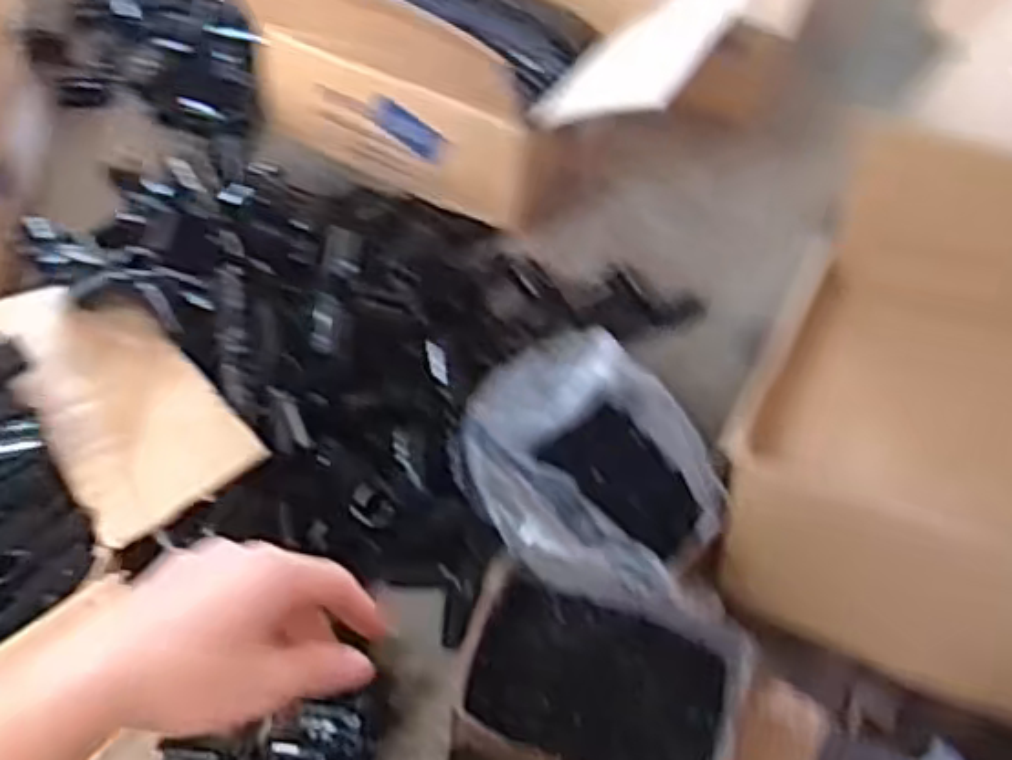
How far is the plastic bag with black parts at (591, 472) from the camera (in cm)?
88.1
